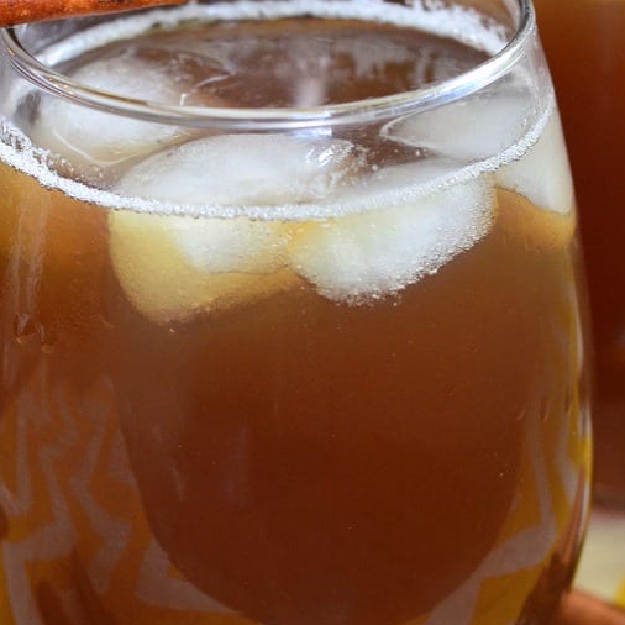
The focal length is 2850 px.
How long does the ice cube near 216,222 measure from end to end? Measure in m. around 0.035m
